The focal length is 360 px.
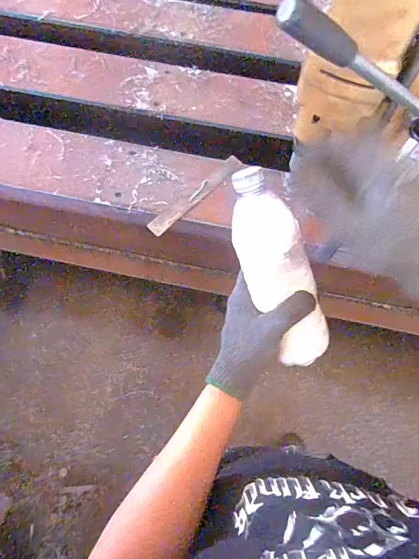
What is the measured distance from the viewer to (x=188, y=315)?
74.7 centimetres

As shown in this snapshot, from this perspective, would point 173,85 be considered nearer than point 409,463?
No

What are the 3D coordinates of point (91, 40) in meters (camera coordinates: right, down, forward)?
(-0.281, -0.573, 0.849)

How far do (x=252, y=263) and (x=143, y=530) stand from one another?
27.6 centimetres

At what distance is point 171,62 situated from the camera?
31.97 inches

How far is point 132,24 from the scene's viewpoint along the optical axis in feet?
2.81

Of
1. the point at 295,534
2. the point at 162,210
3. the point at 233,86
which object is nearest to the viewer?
the point at 295,534

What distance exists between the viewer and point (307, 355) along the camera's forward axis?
1.377 ft

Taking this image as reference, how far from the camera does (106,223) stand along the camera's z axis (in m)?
0.68

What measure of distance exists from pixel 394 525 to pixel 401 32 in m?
0.46

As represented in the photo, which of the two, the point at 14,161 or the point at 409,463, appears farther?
the point at 14,161

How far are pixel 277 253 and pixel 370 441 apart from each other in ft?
0.78

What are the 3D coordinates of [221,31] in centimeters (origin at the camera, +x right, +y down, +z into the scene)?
(2.8, -59.2, 84.0)

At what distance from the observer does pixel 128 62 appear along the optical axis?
806mm

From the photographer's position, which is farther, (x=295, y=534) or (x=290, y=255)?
(x=290, y=255)

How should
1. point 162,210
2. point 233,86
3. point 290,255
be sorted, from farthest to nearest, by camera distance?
1. point 233,86
2. point 162,210
3. point 290,255

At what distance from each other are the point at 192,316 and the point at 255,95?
48.5 centimetres

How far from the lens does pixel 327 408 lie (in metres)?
0.44

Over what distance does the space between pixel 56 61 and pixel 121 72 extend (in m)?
0.15

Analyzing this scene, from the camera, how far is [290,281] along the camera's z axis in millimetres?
390

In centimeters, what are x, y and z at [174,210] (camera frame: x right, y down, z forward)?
(-6.4, -13.1, 67.6)

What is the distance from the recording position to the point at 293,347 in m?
0.42

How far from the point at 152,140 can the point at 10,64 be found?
375 millimetres
